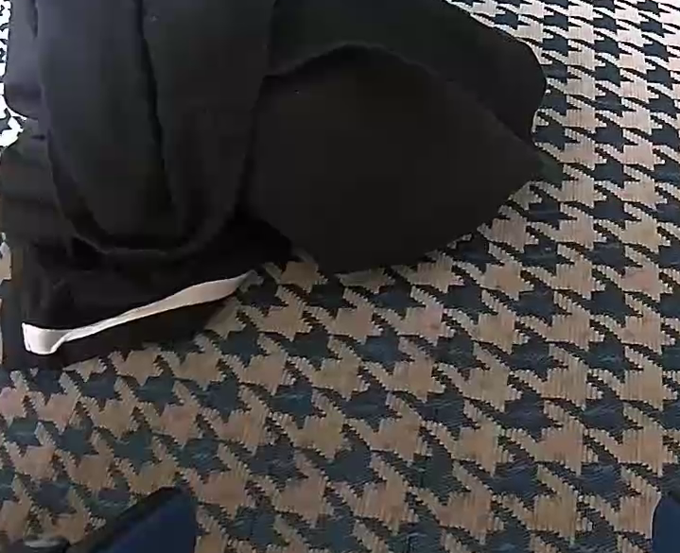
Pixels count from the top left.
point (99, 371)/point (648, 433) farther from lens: point (99, 371)
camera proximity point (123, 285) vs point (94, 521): point (94, 521)
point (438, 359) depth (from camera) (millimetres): 232
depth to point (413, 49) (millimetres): 241
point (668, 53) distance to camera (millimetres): 316
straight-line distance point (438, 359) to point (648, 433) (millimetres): 73
